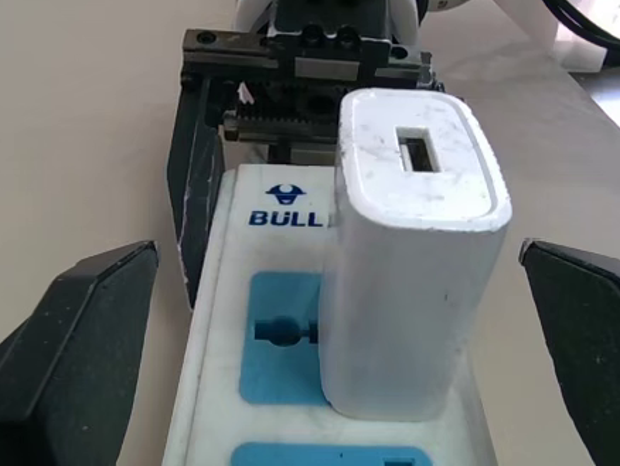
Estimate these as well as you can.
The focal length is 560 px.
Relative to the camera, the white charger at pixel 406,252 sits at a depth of 8 cm.
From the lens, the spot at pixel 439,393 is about 10 cm away.
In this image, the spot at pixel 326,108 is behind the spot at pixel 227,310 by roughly 6 cm.
